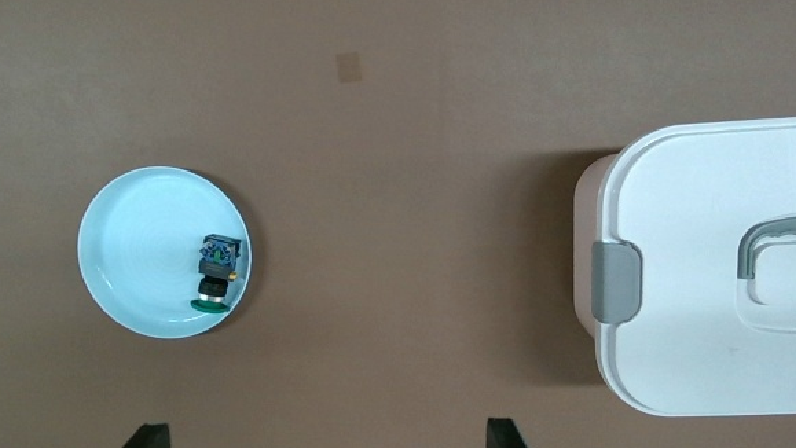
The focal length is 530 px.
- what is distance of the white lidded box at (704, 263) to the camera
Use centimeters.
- The camera is 41.1cm from the white lidded box at (704, 263).
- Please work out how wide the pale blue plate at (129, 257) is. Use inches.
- It measures about 7.2in.
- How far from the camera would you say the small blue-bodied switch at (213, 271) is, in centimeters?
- Approximately 54.8cm.
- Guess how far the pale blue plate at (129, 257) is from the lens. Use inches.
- 22.6in, roughly.
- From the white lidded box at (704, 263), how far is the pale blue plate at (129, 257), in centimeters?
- The distance is about 54.4cm.
